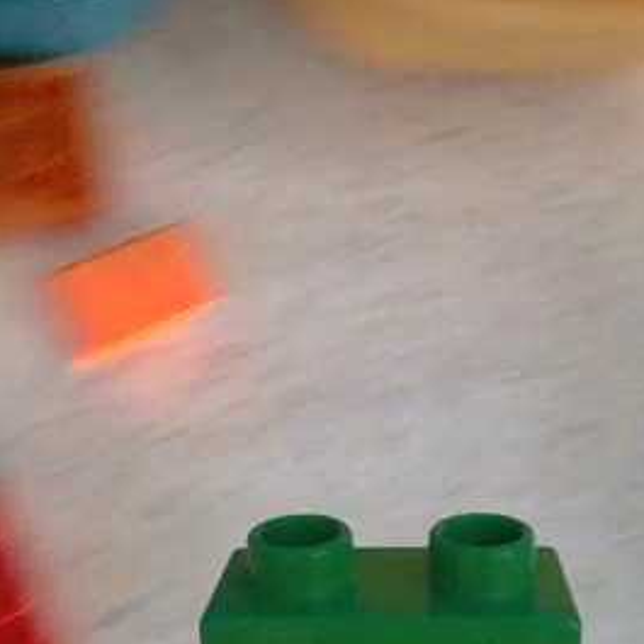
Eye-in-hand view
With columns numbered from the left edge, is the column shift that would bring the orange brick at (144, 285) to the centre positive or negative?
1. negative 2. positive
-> 2.
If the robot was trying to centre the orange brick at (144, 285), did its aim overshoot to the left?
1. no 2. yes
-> 1.
